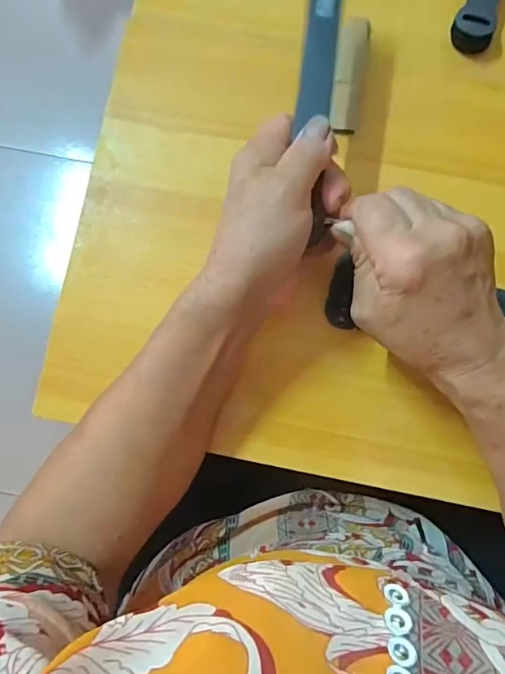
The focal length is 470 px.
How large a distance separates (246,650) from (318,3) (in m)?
0.33

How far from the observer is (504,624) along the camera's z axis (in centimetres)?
21.0

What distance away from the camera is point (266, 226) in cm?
23.3

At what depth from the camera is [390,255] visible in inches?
8.94

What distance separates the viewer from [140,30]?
343 mm

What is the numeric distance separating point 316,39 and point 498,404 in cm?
22.9

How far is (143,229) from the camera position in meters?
0.33

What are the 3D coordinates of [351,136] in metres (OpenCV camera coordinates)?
(0.070, -0.142, 0.335)

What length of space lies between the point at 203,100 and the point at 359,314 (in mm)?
199

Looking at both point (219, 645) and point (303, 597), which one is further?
point (303, 597)

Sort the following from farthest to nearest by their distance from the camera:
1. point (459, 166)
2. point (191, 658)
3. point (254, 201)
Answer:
point (459, 166)
point (254, 201)
point (191, 658)

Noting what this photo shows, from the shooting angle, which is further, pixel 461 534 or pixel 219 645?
pixel 461 534

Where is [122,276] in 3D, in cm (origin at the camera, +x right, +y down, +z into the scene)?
(-9.2, -4.3, 33.3)

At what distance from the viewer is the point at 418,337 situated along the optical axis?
239 millimetres

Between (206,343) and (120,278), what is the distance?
11.2cm

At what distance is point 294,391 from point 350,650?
0.503ft

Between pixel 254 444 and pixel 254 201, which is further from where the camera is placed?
pixel 254 444

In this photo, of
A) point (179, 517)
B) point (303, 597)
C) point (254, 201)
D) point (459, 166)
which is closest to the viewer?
point (303, 597)

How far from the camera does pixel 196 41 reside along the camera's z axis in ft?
1.13

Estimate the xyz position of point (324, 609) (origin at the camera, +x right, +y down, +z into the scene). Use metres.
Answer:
(0.032, 0.120, 0.209)

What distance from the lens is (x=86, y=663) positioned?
0.573 feet

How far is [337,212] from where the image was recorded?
0.26 meters

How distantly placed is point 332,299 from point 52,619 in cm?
23.8
